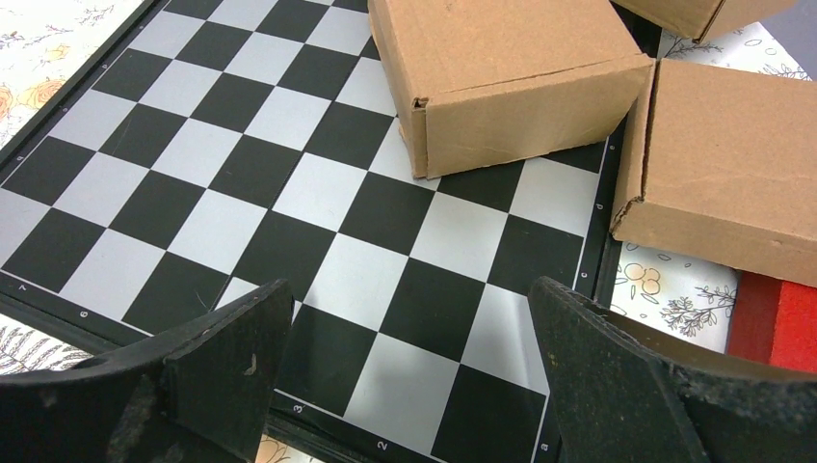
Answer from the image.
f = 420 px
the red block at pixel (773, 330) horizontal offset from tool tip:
14.4cm to the right.
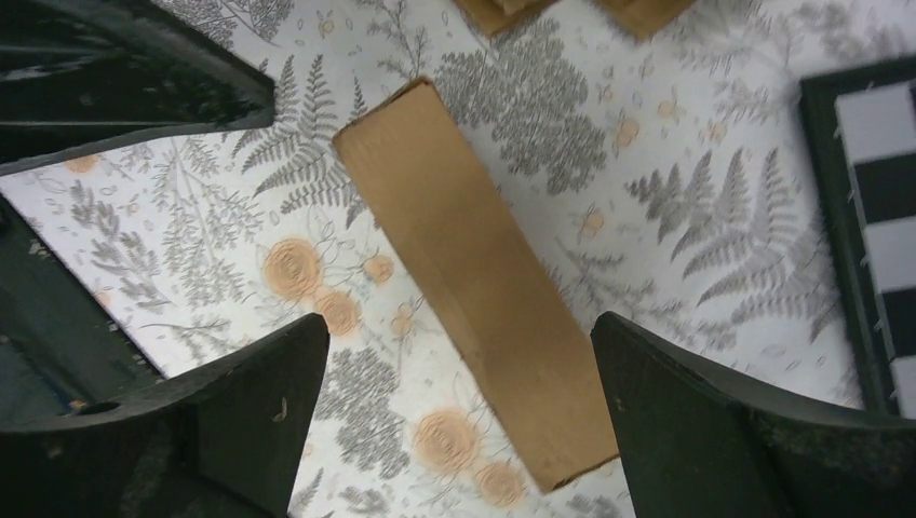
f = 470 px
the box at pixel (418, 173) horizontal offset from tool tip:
1.8cm to the left.
